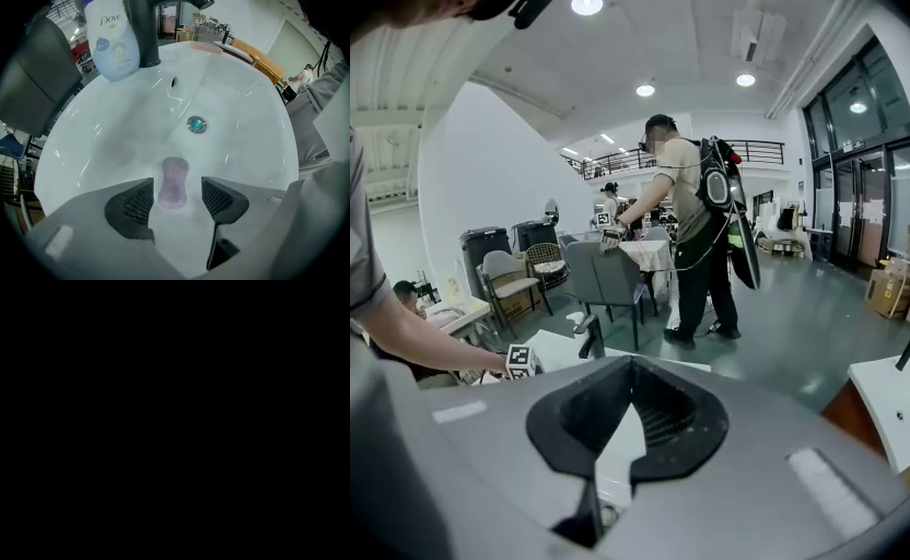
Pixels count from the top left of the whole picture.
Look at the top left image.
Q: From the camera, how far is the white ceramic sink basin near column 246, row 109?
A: 23.3 cm from the camera.
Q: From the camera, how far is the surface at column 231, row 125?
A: 22.3 cm from the camera.
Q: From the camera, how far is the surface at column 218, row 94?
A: 26.6 cm from the camera.
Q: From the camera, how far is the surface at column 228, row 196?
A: 5.0 cm from the camera.
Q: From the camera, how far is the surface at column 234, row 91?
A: 26.4 cm from the camera.
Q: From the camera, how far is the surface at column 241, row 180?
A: 16.7 cm from the camera.
